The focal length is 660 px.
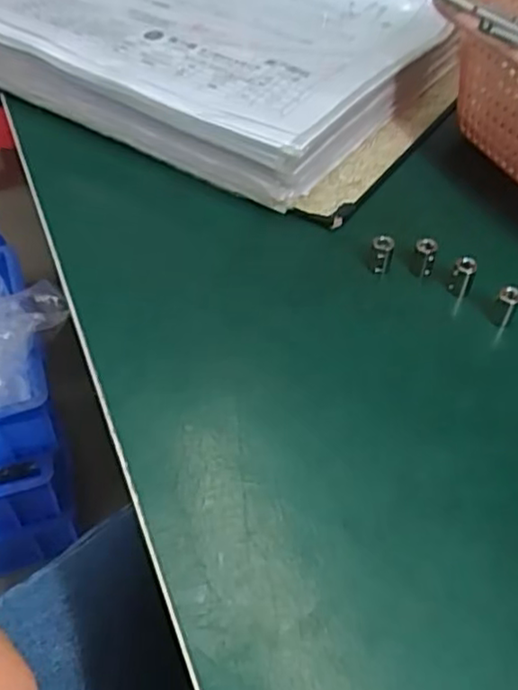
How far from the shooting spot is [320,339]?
0.271 m

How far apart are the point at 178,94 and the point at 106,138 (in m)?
0.053

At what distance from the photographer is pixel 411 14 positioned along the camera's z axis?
1.363ft

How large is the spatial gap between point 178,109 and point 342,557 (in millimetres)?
238

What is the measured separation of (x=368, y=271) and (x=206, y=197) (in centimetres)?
9.8

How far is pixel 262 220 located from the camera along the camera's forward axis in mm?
329

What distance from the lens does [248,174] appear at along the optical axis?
328mm

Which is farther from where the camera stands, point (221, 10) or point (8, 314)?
point (8, 314)

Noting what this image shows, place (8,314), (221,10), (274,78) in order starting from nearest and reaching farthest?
1. (274,78)
2. (221,10)
3. (8,314)

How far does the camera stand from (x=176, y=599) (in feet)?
0.648

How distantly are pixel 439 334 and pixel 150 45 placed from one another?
234 mm

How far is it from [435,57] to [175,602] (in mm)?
359

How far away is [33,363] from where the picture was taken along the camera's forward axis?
2.746ft

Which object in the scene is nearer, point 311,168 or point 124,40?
point 311,168

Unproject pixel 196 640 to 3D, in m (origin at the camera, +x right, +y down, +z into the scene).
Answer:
(-0.018, 0.086, 0.188)

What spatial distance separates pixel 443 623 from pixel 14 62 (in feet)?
1.171

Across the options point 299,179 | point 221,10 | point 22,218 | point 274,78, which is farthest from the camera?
point 22,218

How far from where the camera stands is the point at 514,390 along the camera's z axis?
0.840 feet

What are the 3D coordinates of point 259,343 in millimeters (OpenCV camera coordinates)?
(0, 0, 274)

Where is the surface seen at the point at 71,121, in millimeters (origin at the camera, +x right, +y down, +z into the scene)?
(-105, -125, 381)

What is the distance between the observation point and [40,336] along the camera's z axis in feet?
2.692

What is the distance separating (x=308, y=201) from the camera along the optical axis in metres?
0.331
